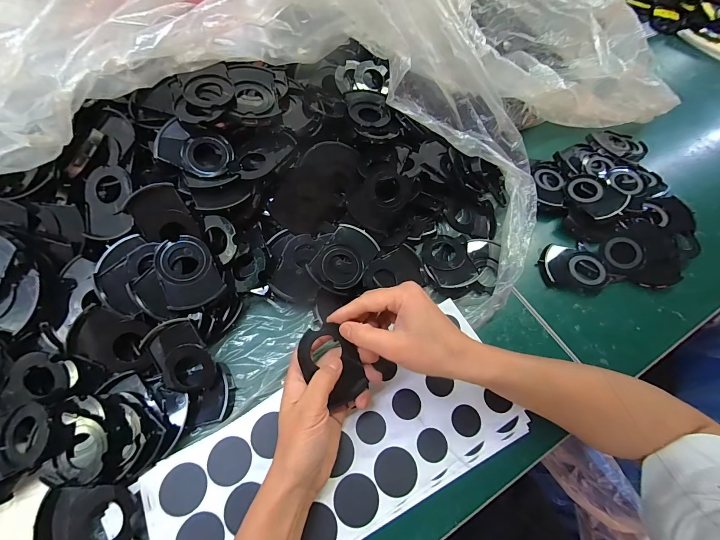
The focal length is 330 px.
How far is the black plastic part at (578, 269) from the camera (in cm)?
41.8
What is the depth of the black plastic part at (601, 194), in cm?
45.2
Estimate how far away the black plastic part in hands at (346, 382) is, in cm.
30.4
